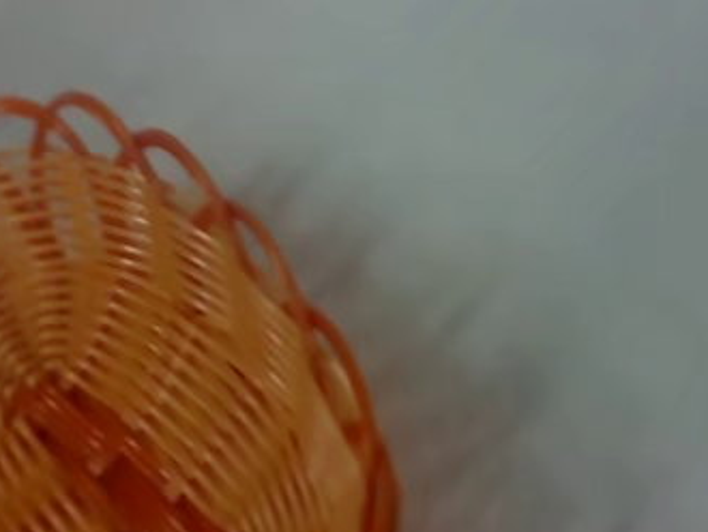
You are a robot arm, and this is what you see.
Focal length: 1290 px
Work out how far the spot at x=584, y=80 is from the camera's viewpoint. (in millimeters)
295
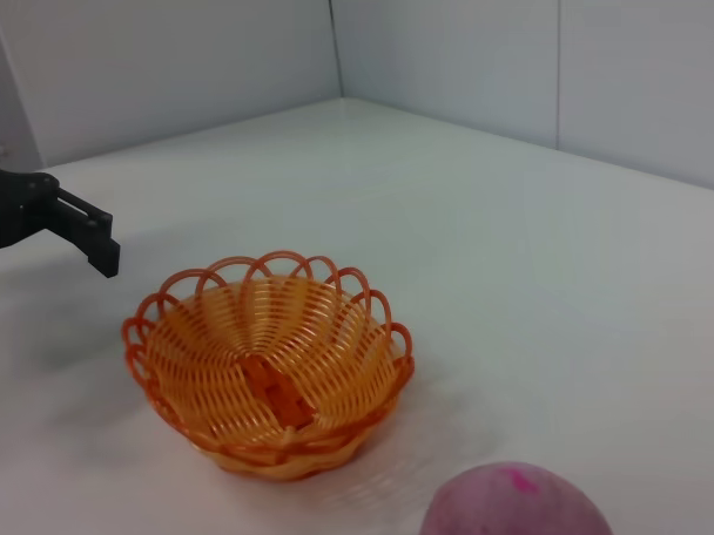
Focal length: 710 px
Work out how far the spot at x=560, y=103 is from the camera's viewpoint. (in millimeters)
675
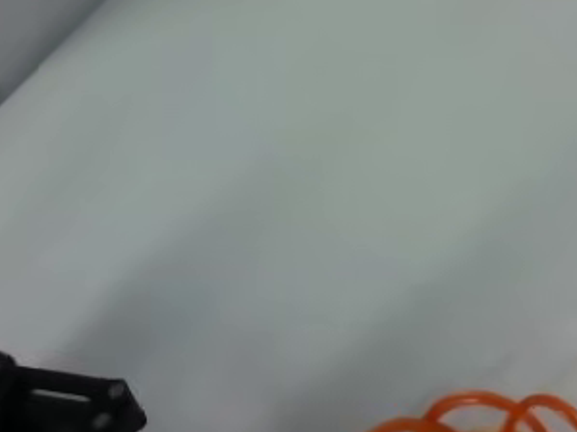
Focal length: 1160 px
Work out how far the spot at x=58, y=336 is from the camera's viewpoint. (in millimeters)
556
